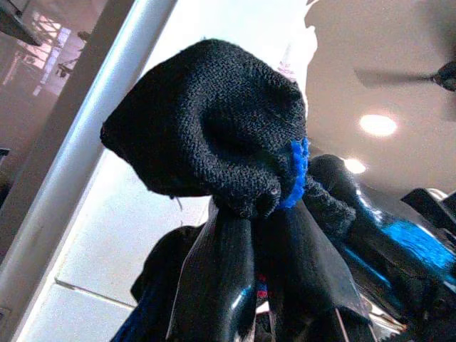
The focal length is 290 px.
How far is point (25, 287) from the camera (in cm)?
30.5
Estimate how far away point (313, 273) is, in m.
0.060
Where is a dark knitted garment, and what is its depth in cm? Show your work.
Pixel: (208, 125)
Endpoints: (124, 98), (290, 145)
Apparent span = sqrt((290 - 124)^2 + (145 - 98)^2) = 173 px
True span: about 4.3 cm
Depth = focal length * true span / apparent span = 290 * 4.3 / 173 = 7.2 cm
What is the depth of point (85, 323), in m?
0.329
